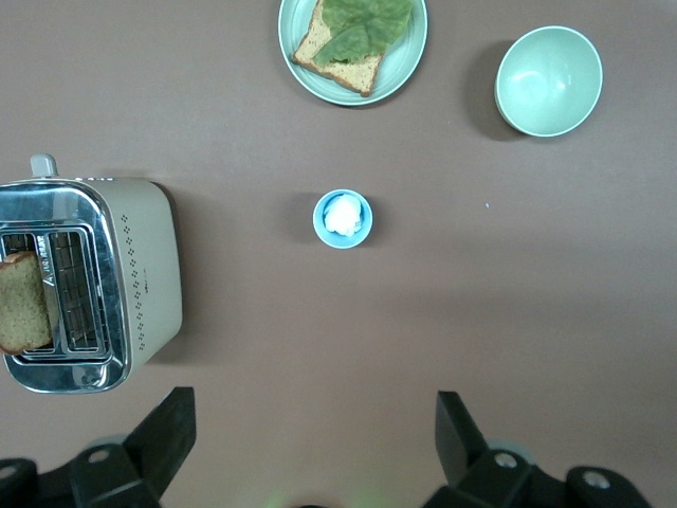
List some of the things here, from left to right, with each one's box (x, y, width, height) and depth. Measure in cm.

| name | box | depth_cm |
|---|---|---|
| bread slice | [0, 252, 52, 103] | 43.3 |
| silver toaster | [0, 155, 182, 238] | 44.8 |
| light green plate | [278, 0, 149, 106] | 56.5 |
| bread slice | [292, 0, 93, 97] | 55.5 |
| small blue bowl | [313, 189, 59, 60] | 57.9 |
| green lettuce leaf | [314, 0, 97, 67] | 53.2 |
| mint green bowl | [495, 26, 108, 111] | 56.4 |

